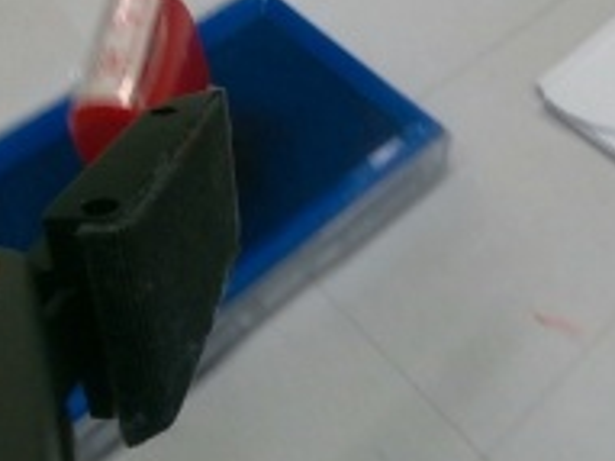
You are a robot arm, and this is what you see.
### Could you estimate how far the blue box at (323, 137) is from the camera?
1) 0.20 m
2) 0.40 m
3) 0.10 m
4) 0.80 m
1) 0.20 m

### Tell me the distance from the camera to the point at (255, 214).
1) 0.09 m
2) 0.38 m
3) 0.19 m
3) 0.19 m

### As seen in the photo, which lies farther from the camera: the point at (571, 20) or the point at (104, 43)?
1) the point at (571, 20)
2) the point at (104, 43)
1) the point at (571, 20)

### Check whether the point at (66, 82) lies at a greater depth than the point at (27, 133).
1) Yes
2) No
1) Yes

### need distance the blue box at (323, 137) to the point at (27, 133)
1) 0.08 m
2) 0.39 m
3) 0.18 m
1) 0.08 m

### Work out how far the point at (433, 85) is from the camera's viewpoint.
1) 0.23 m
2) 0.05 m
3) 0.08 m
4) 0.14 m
1) 0.23 m

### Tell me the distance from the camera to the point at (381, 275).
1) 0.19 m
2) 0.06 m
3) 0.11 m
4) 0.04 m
1) 0.19 m

